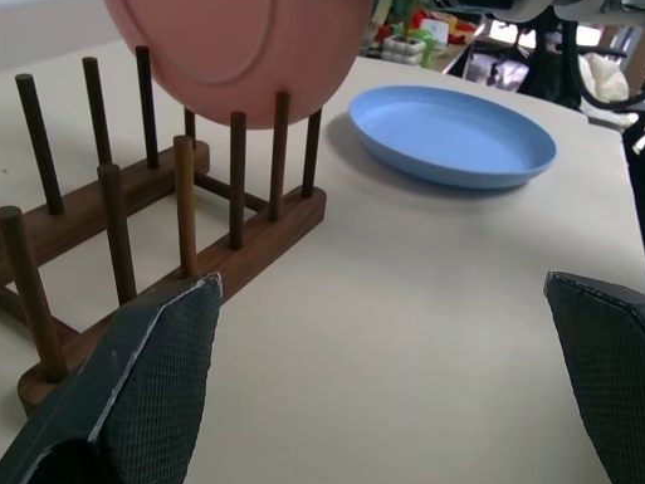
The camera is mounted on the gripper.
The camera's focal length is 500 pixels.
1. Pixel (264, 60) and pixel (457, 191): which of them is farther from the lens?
Pixel (457, 191)
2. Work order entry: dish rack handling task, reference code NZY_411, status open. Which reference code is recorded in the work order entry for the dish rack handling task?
The recorded reference code is NZY_411.
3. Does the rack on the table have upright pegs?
Yes, it does.
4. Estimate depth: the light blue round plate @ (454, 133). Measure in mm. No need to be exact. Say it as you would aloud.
Four hundred ninety-nine millimetres
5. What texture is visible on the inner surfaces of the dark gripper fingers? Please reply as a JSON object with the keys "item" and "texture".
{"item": "gripper fingers", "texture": "fine grid-like texture"}
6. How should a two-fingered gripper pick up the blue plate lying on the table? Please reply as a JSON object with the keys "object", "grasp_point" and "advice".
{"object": "blue plate", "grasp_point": "raised rim", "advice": "Close one finger on each side of the rim, grip gently, and lift slowly while keeping the plate steady."}
